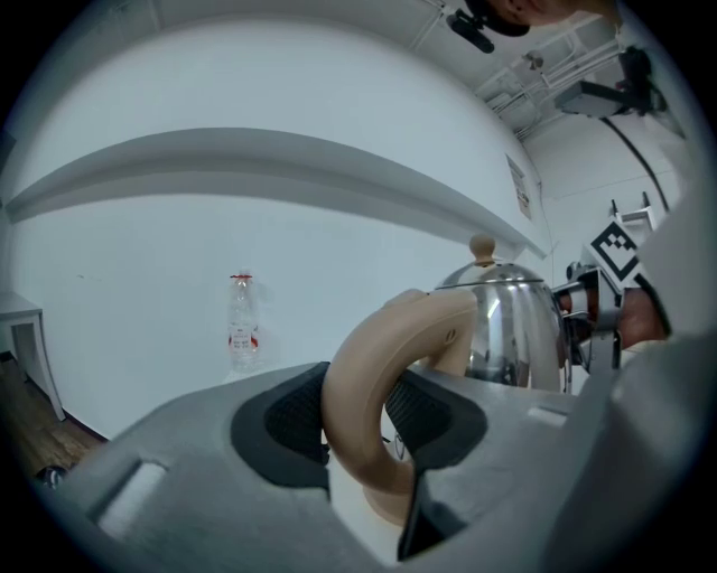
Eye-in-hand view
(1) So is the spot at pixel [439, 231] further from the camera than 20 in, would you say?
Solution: Yes.
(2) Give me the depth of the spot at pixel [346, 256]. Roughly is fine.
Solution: 24 in.
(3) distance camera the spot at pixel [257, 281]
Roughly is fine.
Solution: 20 in.
